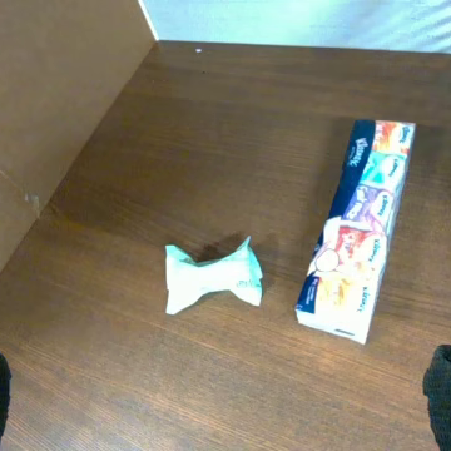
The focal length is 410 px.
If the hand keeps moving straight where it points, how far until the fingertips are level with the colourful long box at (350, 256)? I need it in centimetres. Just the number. 29.7
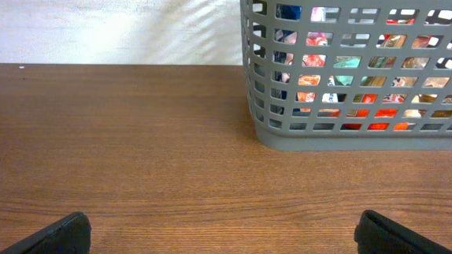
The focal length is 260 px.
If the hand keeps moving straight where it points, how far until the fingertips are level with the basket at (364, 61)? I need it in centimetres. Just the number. 20.0
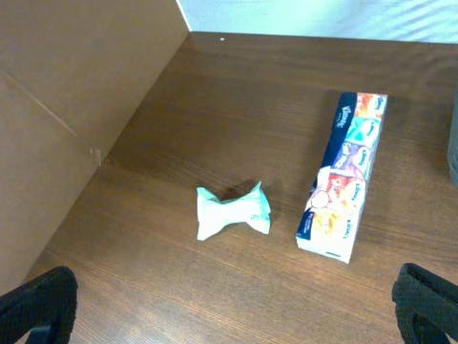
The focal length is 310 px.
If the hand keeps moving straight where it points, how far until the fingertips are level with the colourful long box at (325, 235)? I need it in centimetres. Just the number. 25.7
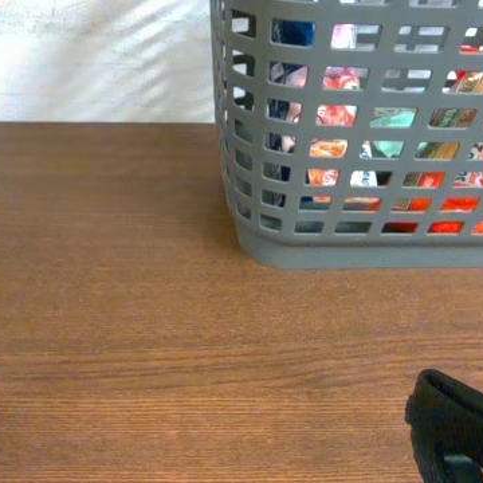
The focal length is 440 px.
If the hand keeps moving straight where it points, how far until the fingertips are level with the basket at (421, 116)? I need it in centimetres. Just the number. 20.0
